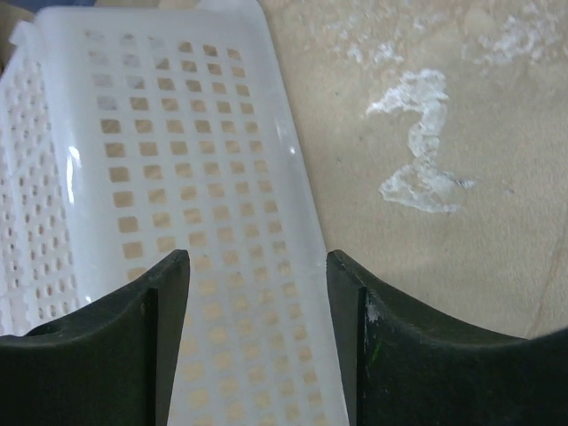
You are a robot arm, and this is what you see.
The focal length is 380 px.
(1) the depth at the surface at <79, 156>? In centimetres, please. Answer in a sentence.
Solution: In this image, the depth of the surface at <79, 156> is roughly 14.8 centimetres.
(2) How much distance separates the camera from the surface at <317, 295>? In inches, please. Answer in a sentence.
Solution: The range from the camera to the surface at <317, 295> is 7.6 inches.
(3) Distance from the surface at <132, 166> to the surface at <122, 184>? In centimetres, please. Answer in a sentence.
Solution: The estimated distance from the surface at <132, 166> to the surface at <122, 184> is 0.9 centimetres.
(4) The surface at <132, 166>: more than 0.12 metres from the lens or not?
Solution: Yes.
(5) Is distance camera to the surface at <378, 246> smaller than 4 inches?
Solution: No.
